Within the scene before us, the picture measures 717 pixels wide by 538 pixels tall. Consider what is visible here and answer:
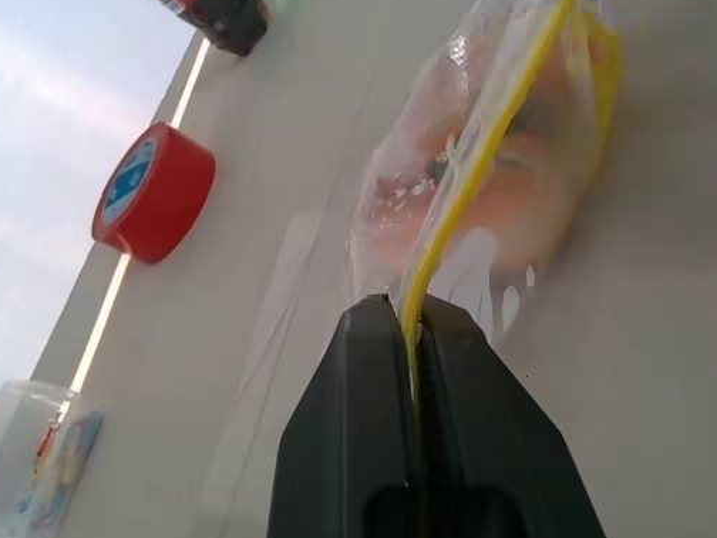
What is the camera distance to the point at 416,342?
7.9 centimetres

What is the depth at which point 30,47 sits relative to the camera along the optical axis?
0.69 meters

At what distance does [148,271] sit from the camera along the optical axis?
441 mm

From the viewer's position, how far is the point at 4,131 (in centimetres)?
67.5

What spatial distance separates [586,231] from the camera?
174 millimetres

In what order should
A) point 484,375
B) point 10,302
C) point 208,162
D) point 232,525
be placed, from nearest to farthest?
point 484,375
point 232,525
point 208,162
point 10,302

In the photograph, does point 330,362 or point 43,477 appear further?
point 43,477

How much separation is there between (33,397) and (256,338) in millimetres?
208

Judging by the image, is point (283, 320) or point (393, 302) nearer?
point (393, 302)

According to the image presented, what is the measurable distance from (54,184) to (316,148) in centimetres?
52.7

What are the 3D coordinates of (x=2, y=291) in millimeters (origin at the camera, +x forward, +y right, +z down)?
(674, -438, 27)

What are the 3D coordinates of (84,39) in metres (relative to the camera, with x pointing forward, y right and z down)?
(0.733, -0.366, -0.308)

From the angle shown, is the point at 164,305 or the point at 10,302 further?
the point at 10,302

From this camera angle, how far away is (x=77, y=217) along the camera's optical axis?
727 mm

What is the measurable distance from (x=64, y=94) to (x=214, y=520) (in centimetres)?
66.6

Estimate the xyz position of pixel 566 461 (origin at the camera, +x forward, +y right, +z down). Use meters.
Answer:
(0.063, 0.023, 0.022)

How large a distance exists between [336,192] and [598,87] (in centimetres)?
15.1

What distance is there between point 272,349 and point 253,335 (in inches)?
0.83

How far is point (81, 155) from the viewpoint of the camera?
0.73 metres

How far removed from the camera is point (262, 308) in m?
0.29

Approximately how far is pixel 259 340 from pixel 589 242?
0.557 feet

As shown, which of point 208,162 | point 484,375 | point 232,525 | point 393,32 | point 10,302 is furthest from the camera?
point 10,302

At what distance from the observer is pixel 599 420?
0.478ft
